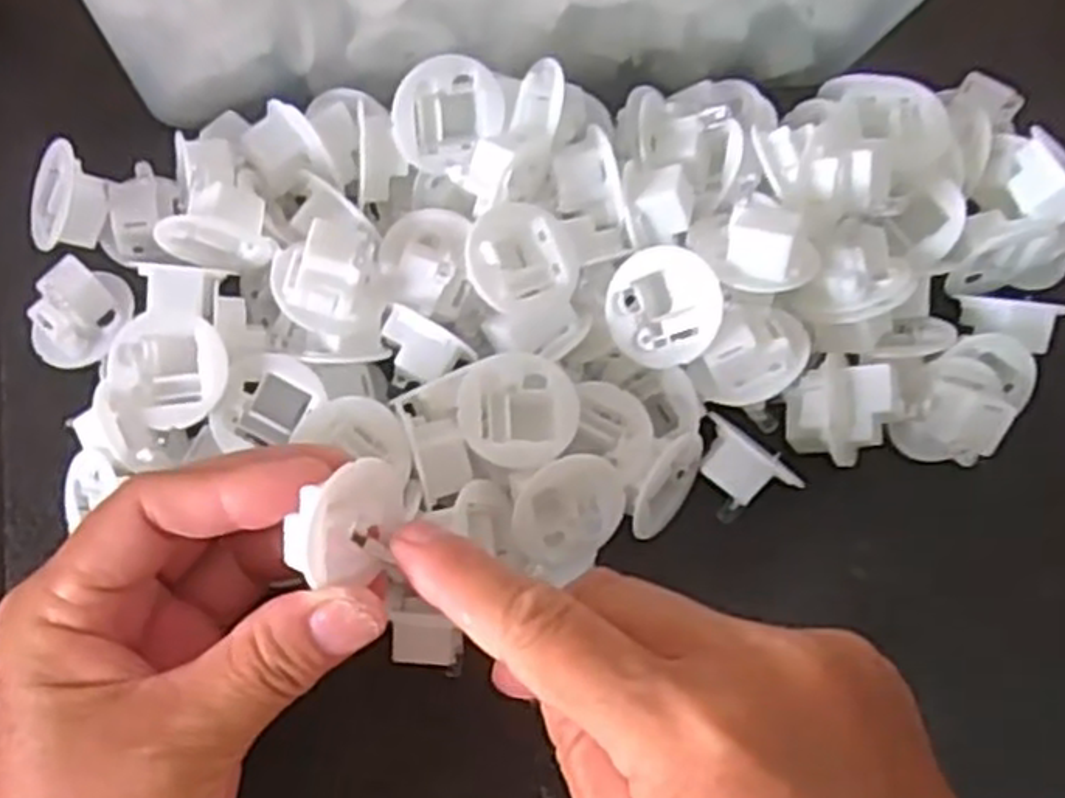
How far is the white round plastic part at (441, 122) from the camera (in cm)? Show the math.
Opposite edges: (448, 54), (448, 173)
True span ~ 3.5 cm
Apparent span = 173 - 54 = 119 px
Focal length ~ 1020 px
Distance = focal length * true span / apparent span = 1020 * 3.5 / 119 = 30.0 cm
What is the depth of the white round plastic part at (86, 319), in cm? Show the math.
Opposite edges: (104, 271), (56, 368)
True span ~ 3.2 cm
Apparent span = sqrt((104 - 56)**2 + (368 - 271)**2) = 108 px
Distance = focal length * true span / apparent span = 1020 * 3.2 / 108 = 30.2 cm
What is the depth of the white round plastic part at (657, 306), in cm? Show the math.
Opposite edges: (664, 245), (664, 368)
True span ~ 3.5 cm
Apparent span = 368 - 245 = 123 px
Distance = focal length * true span / apparent span = 1020 * 3.5 / 123 = 29.0 cm
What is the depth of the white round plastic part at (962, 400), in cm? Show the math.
Opposite edges: (1002, 334), (931, 462)
True span ~ 4.4 cm
Apparent span = sqrt((1002 - 931)**2 + (462 - 334)**2) = 146 px
Distance = focal length * true span / apparent span = 1020 * 4.4 / 146 = 30.7 cm
